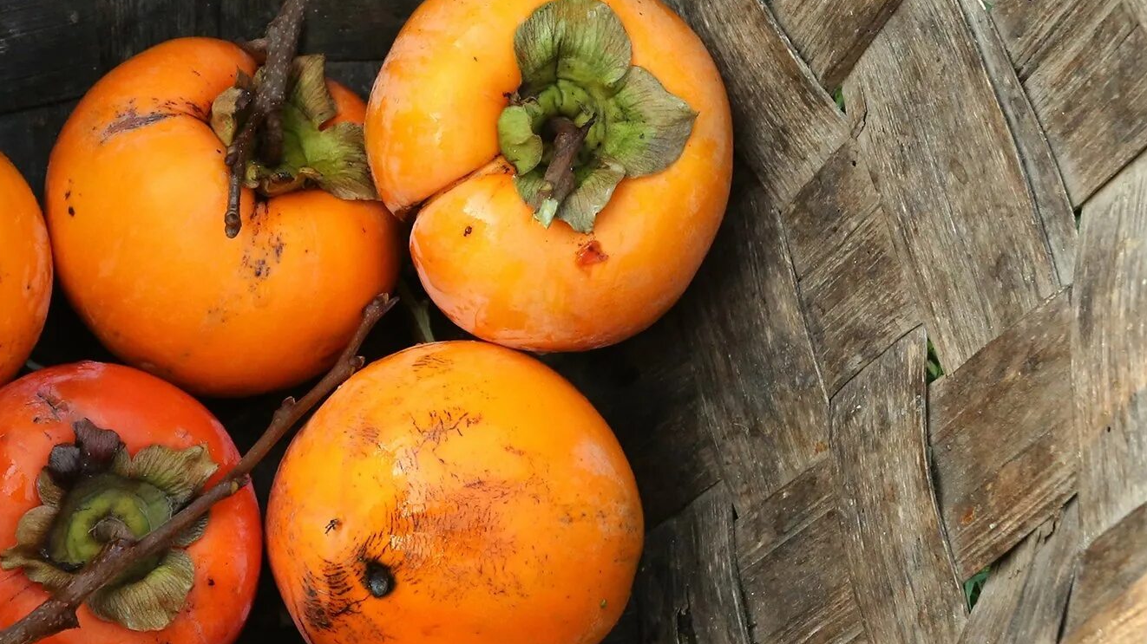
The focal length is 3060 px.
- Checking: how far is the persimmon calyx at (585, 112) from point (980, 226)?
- 0.074 meters
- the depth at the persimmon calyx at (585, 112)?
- 0.565 meters
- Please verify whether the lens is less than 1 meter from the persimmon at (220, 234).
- yes
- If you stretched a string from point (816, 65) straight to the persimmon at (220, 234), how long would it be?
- 0.116 meters
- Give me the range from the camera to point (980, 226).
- 0.538 meters
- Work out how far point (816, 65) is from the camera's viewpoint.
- 0.573 meters
